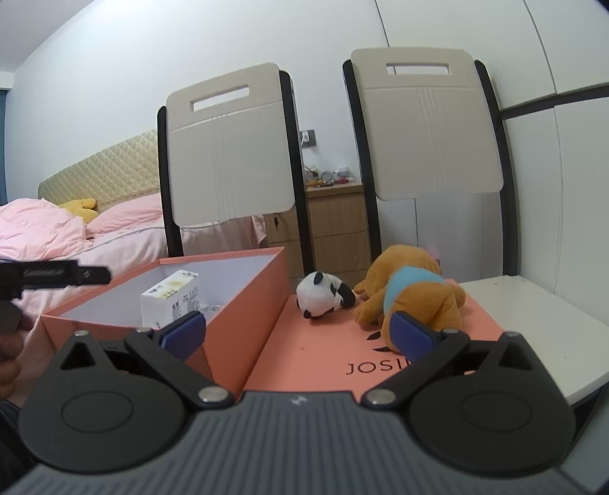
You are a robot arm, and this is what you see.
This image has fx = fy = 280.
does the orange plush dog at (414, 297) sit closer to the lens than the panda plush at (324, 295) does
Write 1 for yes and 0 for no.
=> 1
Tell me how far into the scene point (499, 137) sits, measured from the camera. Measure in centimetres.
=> roughly 45.7 cm
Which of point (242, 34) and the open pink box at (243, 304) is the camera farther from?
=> point (242, 34)
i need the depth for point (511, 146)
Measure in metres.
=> roughly 0.456 m
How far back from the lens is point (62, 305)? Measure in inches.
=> roughly 12.7 in
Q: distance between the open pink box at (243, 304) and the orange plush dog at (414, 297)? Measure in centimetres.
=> roughly 18.6 cm
